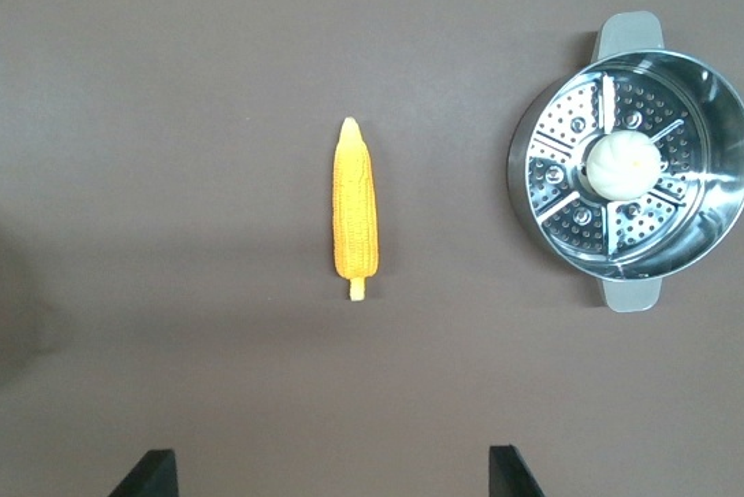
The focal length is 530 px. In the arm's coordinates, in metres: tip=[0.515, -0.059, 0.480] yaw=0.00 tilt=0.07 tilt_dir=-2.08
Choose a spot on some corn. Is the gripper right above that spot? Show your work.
Corn: pixel (356, 226)
Spot straight below the gripper: (370, 246)
Offset right in the image ~ -0.015 m
Offset up in the image ~ 0.022 m
Image right, in the arm's axes = (cos(yaw), sin(yaw)) = (cos(0.00), sin(0.00)) = (1.000, 0.000)
Image up, in the arm's axes = (-sin(yaw), cos(yaw)) = (0.000, 1.000)
Move = offset right * image right + offset up * image up = -0.015 * (1.000, 0.000) + 0.022 * (0.000, 1.000) = (-0.015, 0.022) m
New position = tip + move = (0.515, -0.059) + (-0.015, 0.022) = (0.500, -0.037) m
Distance to move = sqrt((-0.015)**2 + 0.022**2) = 0.027 m
Lined up (within 0.02 m)? 0.027 >= 0.02, so no
